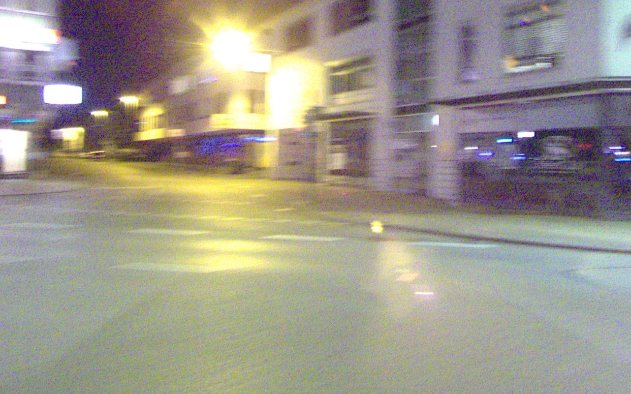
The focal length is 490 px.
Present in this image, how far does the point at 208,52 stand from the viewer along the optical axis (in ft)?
141

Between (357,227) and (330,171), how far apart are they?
1466 centimetres

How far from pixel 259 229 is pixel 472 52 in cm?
1098

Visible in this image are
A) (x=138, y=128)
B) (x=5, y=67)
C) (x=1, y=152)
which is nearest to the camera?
(x=5, y=67)

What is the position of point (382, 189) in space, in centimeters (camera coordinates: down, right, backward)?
(-33, 302, -2197)

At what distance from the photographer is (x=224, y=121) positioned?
37818mm

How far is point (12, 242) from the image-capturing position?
883 centimetres

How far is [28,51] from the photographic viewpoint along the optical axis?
24418mm

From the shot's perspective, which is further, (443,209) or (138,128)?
(138,128)

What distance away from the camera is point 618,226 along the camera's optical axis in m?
12.2

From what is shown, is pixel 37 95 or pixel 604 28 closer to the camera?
pixel 604 28

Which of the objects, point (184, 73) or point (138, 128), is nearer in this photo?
point (184, 73)

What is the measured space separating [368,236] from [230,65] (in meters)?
31.7

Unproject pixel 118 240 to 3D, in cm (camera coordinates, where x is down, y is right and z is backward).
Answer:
(78, -373, -935)

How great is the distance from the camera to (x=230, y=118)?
125 ft

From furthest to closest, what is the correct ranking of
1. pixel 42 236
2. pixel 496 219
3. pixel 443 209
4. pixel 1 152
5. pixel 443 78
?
pixel 1 152 > pixel 443 78 > pixel 443 209 > pixel 496 219 > pixel 42 236

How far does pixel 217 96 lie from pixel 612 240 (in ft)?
117

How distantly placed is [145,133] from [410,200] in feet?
186

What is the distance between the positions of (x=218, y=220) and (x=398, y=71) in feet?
40.5

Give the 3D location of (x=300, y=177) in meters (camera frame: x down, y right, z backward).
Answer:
(-1.30, -0.99, -32.72)

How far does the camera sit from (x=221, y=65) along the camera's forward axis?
40.5 metres

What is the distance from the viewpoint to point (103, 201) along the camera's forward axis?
16.5 metres

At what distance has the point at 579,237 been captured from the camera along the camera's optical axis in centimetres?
1016
